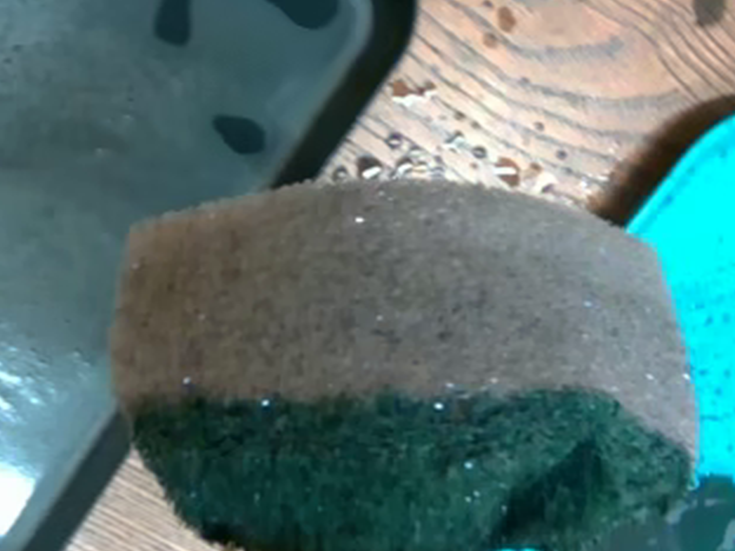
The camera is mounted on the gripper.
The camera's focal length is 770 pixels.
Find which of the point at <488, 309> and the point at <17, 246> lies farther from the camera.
point at <17, 246>
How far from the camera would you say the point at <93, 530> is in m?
0.276
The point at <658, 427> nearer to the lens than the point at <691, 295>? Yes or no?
yes
